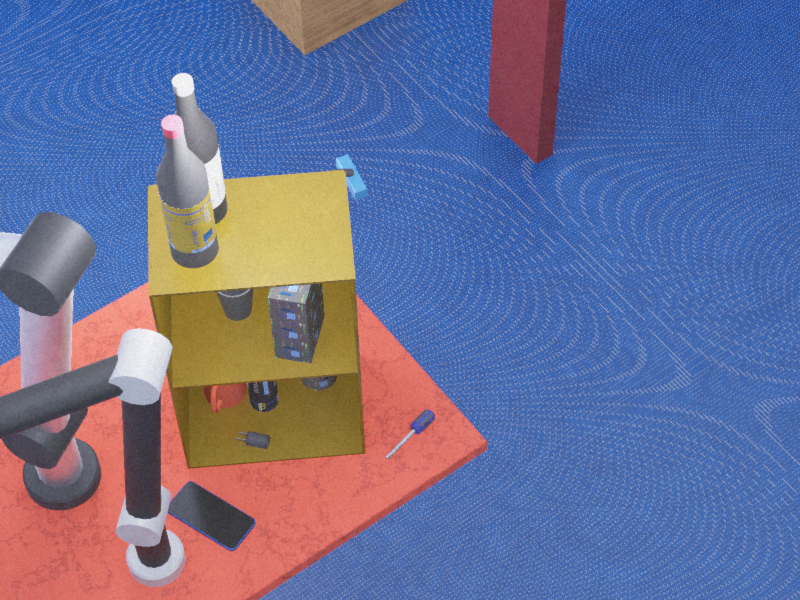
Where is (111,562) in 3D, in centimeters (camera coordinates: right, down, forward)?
(-50.1, 45.6, 303.2)

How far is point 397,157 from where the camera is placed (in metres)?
4.699

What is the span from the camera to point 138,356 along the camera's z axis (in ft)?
8.125

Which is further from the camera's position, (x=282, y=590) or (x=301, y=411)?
(x=282, y=590)

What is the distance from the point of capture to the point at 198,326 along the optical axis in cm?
298.8

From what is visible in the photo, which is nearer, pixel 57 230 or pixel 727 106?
pixel 57 230

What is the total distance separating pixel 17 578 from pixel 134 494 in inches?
14.96

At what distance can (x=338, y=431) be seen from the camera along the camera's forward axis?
3173mm

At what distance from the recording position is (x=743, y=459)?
4.144 m

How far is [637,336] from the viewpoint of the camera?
4.352 meters

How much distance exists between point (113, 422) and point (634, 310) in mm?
1651

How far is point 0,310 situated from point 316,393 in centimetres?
148.5

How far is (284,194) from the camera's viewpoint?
2813 millimetres

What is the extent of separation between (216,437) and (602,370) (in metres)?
1.402

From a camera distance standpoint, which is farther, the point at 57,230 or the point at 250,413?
the point at 250,413

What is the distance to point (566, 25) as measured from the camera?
497.4 cm

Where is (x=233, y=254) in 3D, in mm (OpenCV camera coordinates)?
(-262, -72, 2744)
